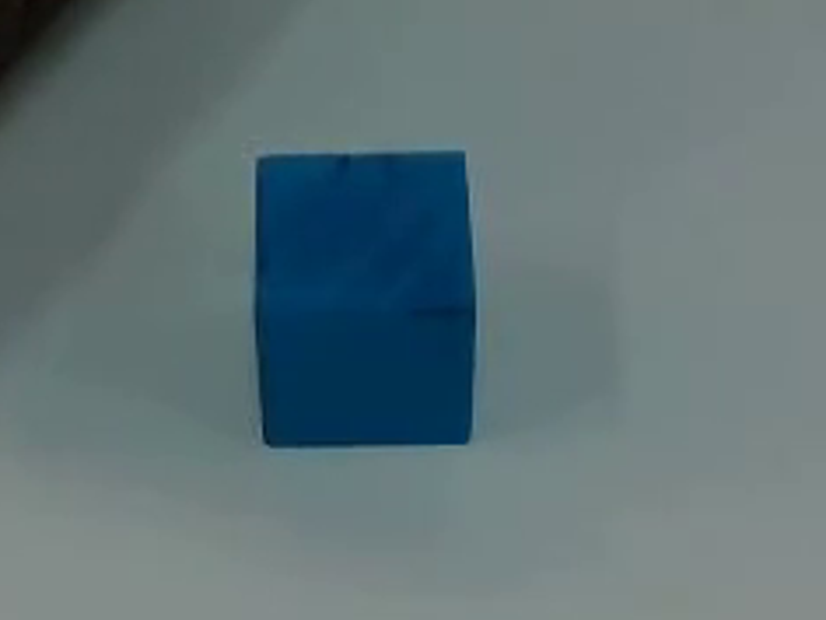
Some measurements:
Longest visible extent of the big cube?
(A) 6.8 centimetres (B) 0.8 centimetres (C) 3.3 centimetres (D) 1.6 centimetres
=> (A)
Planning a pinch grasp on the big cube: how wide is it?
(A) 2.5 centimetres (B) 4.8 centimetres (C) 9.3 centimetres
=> (B)
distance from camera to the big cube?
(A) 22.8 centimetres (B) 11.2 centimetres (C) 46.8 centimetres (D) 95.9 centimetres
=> (C)
